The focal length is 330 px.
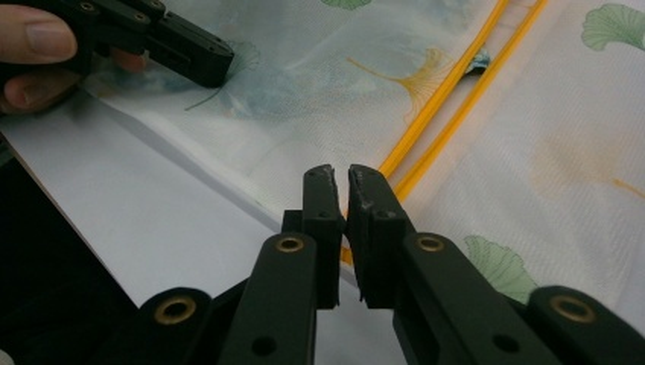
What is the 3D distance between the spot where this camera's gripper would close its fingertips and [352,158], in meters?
0.046

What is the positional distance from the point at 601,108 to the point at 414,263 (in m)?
0.149

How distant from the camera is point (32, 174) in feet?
0.616

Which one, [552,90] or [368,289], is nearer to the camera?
[368,289]

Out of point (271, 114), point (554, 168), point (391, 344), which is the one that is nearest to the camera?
point (391, 344)

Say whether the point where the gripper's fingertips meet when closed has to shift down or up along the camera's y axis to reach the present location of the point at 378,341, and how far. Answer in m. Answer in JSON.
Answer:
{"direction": "down", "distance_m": 0.046}

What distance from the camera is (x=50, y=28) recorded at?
0.483 feet

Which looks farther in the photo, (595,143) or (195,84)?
(195,84)

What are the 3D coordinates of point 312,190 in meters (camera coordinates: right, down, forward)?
(-0.003, 0.002, 0.089)

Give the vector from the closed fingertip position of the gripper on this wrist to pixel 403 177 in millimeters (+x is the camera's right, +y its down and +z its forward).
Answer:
(27, -9, 34)

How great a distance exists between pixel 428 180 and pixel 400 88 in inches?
2.29

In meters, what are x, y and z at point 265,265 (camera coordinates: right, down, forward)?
(-0.011, 0.016, 0.062)

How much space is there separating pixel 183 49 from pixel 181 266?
0.382 feet

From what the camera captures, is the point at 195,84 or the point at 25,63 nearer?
the point at 25,63

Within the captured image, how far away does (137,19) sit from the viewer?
0.162 metres

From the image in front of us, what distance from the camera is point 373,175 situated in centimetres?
9.3

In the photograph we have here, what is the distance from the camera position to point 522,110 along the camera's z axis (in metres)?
0.157

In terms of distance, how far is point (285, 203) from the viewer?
0.146 metres

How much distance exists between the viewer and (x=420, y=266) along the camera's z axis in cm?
6.2

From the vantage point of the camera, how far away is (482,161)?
0.473 feet

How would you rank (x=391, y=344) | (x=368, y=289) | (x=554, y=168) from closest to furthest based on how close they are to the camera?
(x=368, y=289), (x=391, y=344), (x=554, y=168)

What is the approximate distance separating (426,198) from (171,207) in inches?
4.60

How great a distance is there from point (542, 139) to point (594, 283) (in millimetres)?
65

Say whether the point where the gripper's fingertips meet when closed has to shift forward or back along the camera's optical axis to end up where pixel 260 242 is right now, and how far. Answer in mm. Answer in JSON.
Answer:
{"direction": "forward", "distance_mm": 26}

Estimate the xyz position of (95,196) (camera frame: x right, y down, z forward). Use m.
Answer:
(-0.116, 0.008, 0.169)

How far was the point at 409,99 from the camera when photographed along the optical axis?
17.0cm
